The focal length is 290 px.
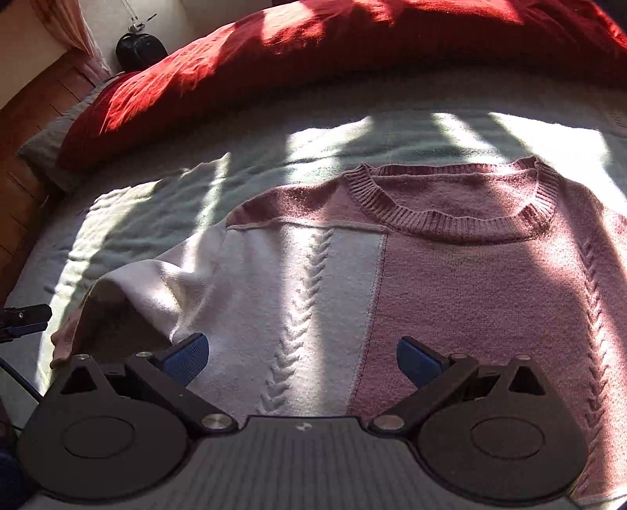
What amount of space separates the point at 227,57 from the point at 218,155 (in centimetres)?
22.9

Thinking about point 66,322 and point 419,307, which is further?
point 66,322

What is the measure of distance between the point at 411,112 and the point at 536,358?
31.9 cm

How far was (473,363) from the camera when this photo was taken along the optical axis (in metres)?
0.08

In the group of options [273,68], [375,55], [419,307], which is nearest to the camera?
[419,307]

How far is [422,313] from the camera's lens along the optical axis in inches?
7.34

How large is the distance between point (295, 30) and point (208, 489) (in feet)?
1.92

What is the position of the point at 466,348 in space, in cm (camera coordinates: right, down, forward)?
(10.4, 5.1, 16.2)

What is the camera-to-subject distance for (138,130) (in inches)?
22.98

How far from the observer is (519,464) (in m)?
0.04

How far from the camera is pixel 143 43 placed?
1.13 meters

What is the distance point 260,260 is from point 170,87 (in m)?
0.54

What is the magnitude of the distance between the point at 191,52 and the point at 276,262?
73.9cm

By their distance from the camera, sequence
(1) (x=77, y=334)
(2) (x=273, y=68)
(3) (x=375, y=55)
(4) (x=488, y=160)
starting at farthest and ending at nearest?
(2) (x=273, y=68)
(3) (x=375, y=55)
(1) (x=77, y=334)
(4) (x=488, y=160)

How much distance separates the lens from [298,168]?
33.7cm

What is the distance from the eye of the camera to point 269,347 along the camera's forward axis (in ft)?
0.71

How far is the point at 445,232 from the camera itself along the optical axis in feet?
0.68

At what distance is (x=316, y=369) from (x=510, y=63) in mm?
533

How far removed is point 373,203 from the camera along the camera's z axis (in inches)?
9.89

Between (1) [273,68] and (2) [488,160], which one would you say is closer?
(2) [488,160]

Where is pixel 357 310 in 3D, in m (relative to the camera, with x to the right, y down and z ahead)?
(0.039, 0.029, 0.207)

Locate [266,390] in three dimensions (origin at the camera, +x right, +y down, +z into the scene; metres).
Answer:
(-0.027, 0.088, 0.199)
